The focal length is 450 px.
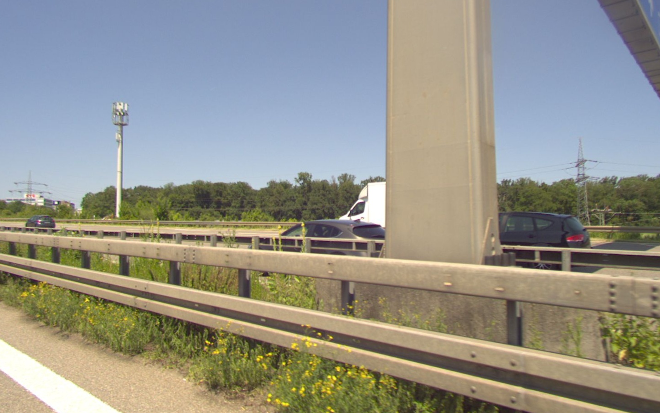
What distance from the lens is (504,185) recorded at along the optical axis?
21091mm

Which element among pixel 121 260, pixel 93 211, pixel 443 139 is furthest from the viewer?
pixel 93 211

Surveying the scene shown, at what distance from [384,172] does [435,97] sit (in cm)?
90

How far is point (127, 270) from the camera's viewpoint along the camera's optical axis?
1004cm

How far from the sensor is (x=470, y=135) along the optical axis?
4.24 meters

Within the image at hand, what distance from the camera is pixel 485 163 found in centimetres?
418

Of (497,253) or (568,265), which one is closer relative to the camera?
(568,265)

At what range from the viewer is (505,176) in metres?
21.3

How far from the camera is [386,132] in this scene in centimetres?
487

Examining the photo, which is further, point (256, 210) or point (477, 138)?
point (256, 210)

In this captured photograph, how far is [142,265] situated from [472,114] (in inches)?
309

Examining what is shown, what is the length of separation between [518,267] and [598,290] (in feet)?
1.35

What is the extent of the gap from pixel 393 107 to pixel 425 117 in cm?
44

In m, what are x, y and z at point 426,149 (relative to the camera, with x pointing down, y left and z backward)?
(-0.55, -0.97, -4.58)

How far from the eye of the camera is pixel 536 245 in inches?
451

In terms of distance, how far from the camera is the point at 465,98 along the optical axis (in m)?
4.30

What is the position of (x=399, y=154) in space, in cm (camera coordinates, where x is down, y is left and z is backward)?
(-52, -72, -474)

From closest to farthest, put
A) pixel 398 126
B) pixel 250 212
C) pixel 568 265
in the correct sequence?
pixel 568 265
pixel 398 126
pixel 250 212

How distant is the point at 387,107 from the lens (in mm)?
4832

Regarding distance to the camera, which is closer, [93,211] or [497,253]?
[497,253]

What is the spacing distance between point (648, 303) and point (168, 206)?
2409 inches

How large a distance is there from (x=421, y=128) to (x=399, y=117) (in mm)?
297

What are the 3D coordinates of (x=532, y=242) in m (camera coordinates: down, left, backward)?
(0.86, -5.09, -11.49)
